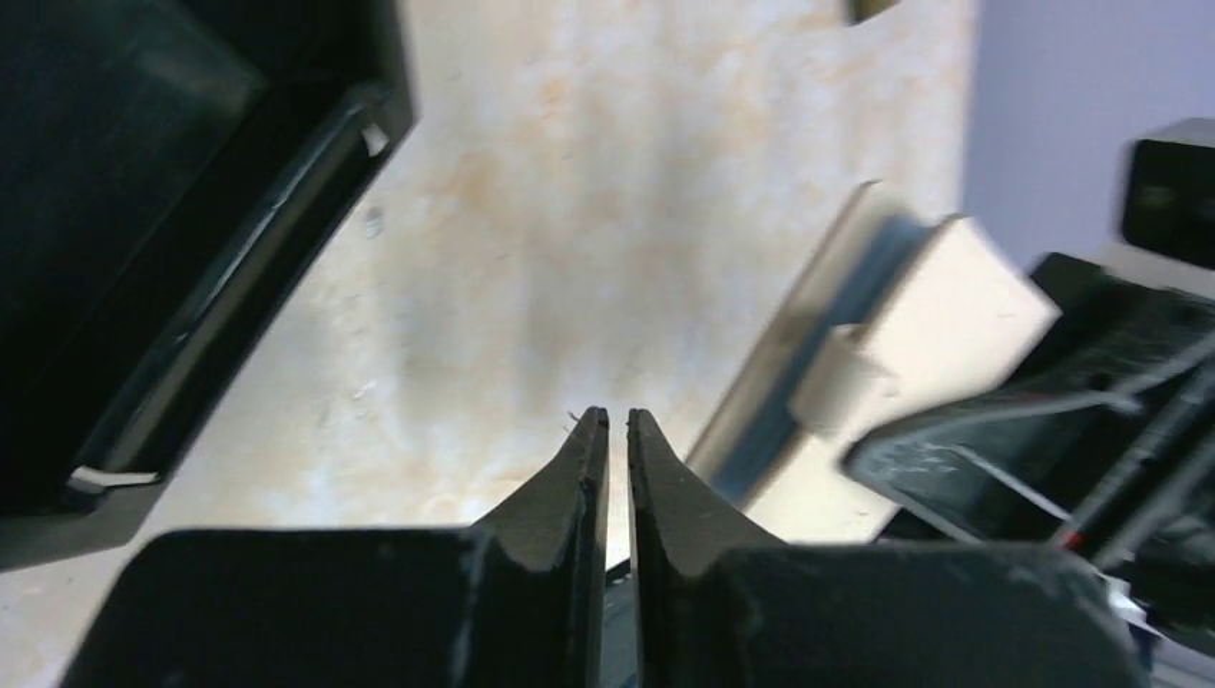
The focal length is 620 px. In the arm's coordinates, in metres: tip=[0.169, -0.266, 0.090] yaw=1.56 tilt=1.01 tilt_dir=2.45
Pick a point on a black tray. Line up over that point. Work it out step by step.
Black tray: at (158, 244)
Spot straight below the gripper: (434, 373)
Gap right in the image ≈ -0.076 m
Gap up in the image ≈ 0.043 m
Image right, in the arm's axes = (cos(yaw), sin(yaw)) = (cos(1.56), sin(1.56)) = (0.011, 1.000)
Image up, in the arm's axes = (-sin(yaw), cos(yaw)) = (-1.000, 0.011)
Move = gap right · image right + gap up · image up = -0.076 · (0.011, 1.000) + 0.043 · (-1.000, 0.011) = (-0.044, -0.076) m
Goal = tip + move = (0.169, -0.266) + (-0.044, -0.076) = (0.125, -0.342) m
Distance to move = √((-0.044)² + (-0.076)²) = 0.088 m
Lined up to begin with (within 0.02 m)? 0.088 ≥ 0.02, so no
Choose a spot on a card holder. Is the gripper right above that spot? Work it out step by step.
Card holder: at (917, 307)
Spot straight below the gripper: (434, 373)
Gap right in the image ≈ 0.061 m
Gap up in the image ≈ 0.028 m
Image right, in the arm's axes = (cos(yaw), sin(yaw)) = (cos(1.56), sin(1.56)) = (0.011, 1.000)
Image up, in the arm's axes = (-sin(yaw), cos(yaw)) = (-1.000, 0.011)
Move = gap right · image right + gap up · image up = 0.061 · (0.011, 1.000) + 0.028 · (-1.000, 0.011) = (-0.027, 0.061) m
Goal = tip + move = (0.169, -0.266) + (-0.027, 0.061) = (0.142, -0.205) m
Distance to move = √((-0.027)² + 0.061²) = 0.067 m
Lined up (within 0.02 m)? 0.067 ≥ 0.02, so no
